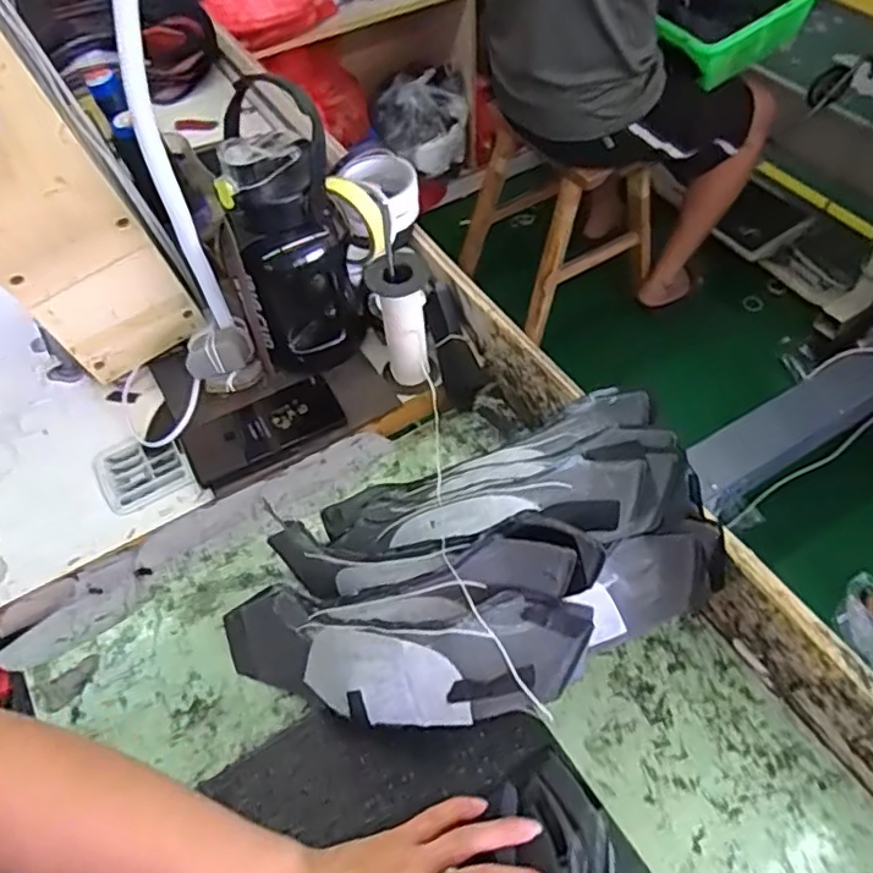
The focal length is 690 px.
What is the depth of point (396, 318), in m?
0.66
